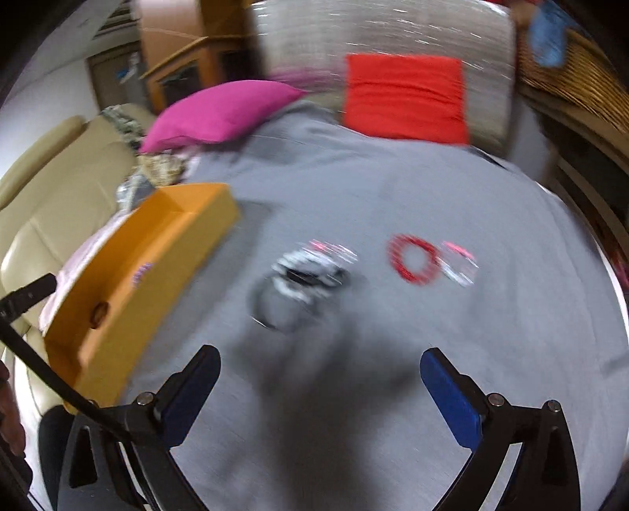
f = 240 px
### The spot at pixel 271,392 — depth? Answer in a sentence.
In this image, the depth of the spot at pixel 271,392 is roughly 183 mm.

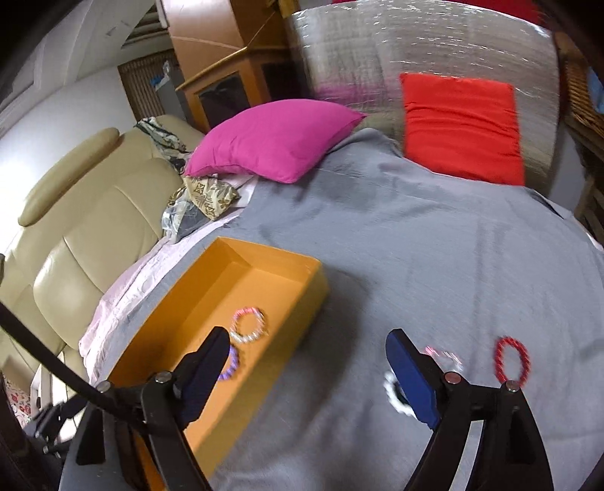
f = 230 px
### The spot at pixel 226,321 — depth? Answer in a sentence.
In this image, the depth of the spot at pixel 226,321 is roughly 316 mm.

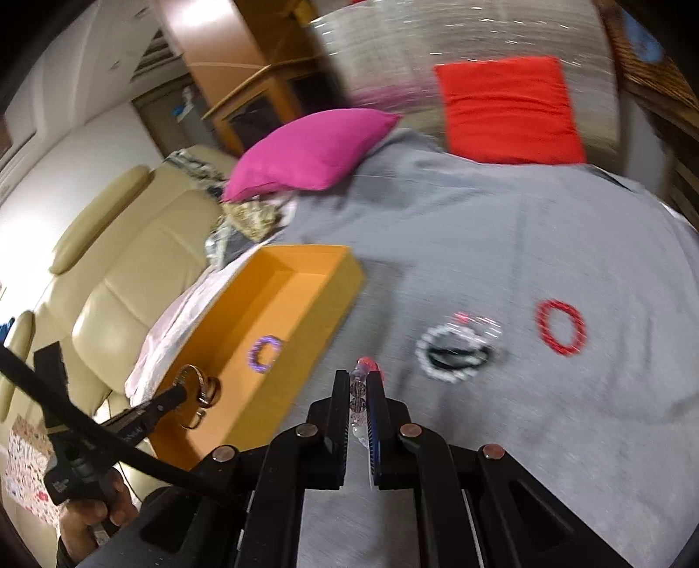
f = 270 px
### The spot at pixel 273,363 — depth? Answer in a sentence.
In this image, the depth of the spot at pixel 273,363 is roughly 261 mm.

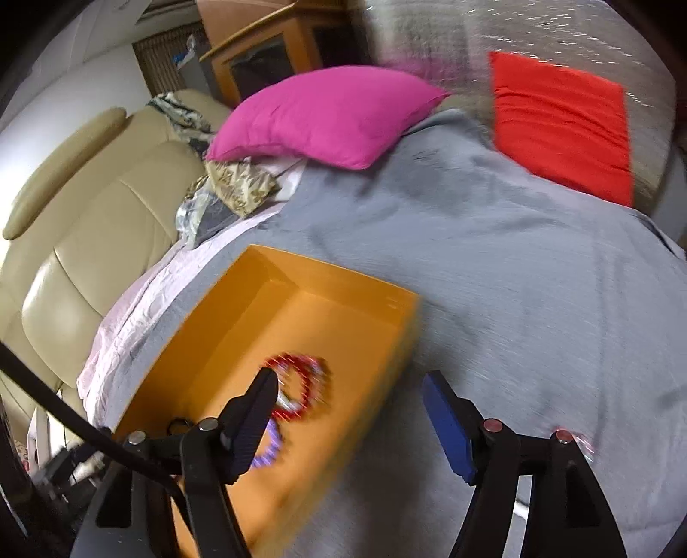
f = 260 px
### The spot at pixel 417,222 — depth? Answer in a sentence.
In this image, the depth of the spot at pixel 417,222 is roughly 347 mm.

